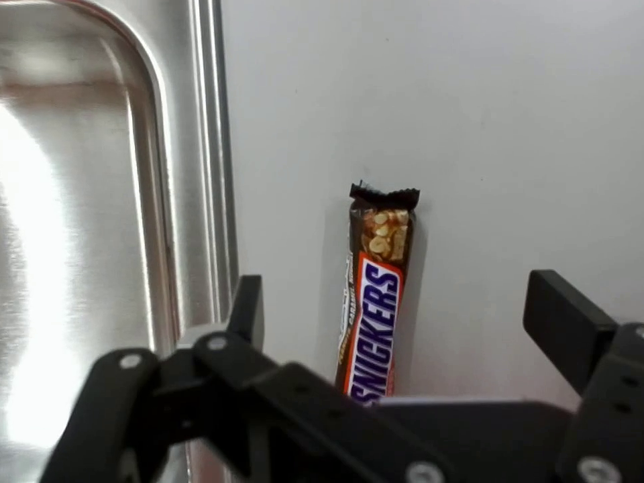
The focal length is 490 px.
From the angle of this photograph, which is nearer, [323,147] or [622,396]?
[622,396]

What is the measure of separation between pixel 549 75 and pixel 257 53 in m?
0.144

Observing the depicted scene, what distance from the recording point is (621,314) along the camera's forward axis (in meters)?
0.277

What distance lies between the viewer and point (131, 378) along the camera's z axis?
3.97 inches

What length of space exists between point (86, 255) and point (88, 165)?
0.211 feet

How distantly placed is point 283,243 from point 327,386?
0.164 metres

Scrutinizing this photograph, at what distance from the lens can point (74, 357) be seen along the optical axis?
36.0 cm

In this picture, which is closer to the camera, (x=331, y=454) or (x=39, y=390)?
(x=331, y=454)

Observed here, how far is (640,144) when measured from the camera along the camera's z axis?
0.257 metres

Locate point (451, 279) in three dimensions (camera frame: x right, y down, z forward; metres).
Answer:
(0.069, 0.020, 0.265)

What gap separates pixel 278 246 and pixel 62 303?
0.199m

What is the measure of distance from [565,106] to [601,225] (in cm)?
6.6

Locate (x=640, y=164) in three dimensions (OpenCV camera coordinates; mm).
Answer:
(164, -40, 259)

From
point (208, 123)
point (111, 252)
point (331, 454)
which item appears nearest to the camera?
point (331, 454)

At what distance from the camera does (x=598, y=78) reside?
0.248 m

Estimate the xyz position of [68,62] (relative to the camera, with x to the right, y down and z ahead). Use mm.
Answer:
(-161, -113, 303)

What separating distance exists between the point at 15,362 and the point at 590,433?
39.5 centimetres

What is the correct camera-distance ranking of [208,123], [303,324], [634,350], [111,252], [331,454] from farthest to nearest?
1. [111,252]
2. [303,324]
3. [208,123]
4. [634,350]
5. [331,454]

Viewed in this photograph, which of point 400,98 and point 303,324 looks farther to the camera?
point 303,324

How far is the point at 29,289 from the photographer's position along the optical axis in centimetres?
34.8

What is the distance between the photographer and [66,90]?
31.8cm

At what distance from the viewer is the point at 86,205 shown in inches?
13.23

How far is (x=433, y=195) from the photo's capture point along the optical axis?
0.833 feet
